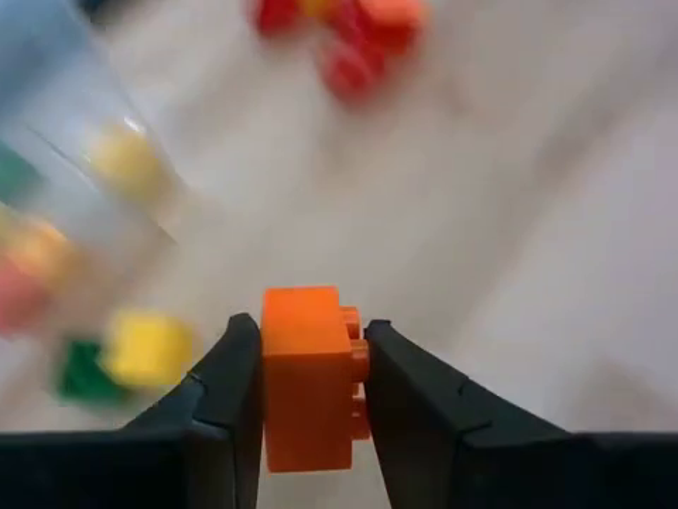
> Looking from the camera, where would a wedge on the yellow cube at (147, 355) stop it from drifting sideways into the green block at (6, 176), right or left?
Left.
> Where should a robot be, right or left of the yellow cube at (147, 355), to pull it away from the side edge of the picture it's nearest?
Right.
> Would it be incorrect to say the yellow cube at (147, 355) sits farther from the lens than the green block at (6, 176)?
Yes.
